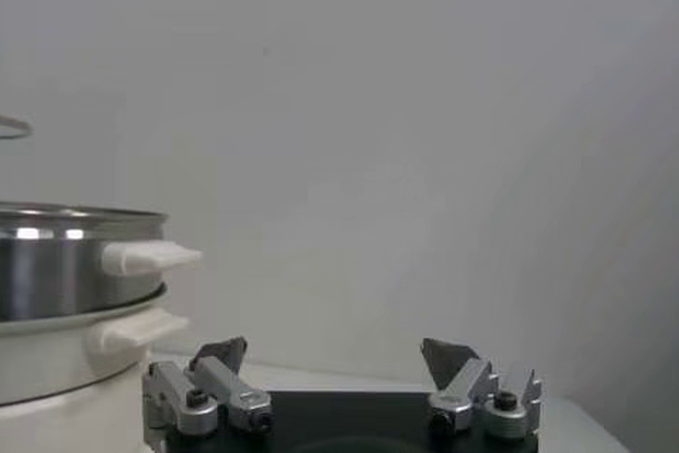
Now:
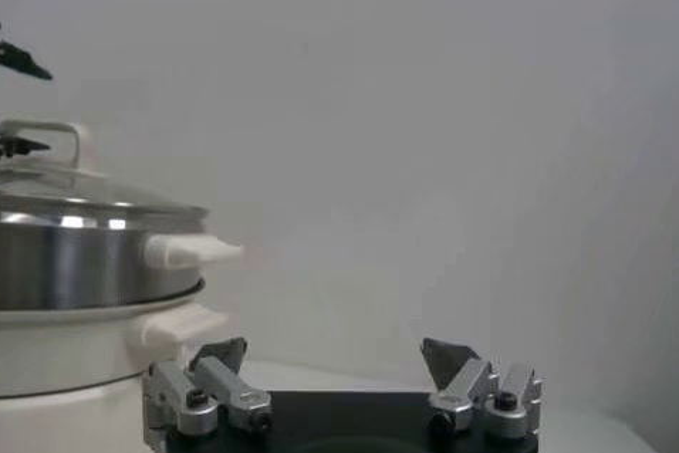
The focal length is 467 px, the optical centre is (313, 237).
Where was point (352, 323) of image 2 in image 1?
[318, 321]
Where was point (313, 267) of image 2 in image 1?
[277, 268]
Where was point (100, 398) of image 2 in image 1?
[61, 406]
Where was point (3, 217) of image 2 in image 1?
out of view
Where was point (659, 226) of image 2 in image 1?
[603, 219]
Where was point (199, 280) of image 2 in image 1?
[160, 285]
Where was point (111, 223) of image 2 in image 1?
[68, 233]
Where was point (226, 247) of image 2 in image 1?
[185, 252]
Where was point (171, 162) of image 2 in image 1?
[132, 168]
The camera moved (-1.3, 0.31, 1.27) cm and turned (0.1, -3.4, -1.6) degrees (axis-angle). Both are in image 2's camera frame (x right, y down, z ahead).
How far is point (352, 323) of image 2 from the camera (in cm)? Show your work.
In image 1: (318, 321)
Lens distortion: small
Corrected for the turn = (318, 321) rotated by (-0.1, 3.4, 1.6) degrees = (343, 323)
Shift in x = 343 - 352 = -9 px, too small to triangulate
Depth by eye ≈ 67.0 cm
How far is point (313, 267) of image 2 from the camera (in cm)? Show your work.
In image 1: (277, 268)
Lens distortion: small
Corrected for the turn = (277, 268) rotated by (-0.1, 3.4, 1.6) degrees = (304, 268)
Shift in x = 304 - 313 = -9 px, too small to triangulate
Depth by eye ≈ 67.9 cm
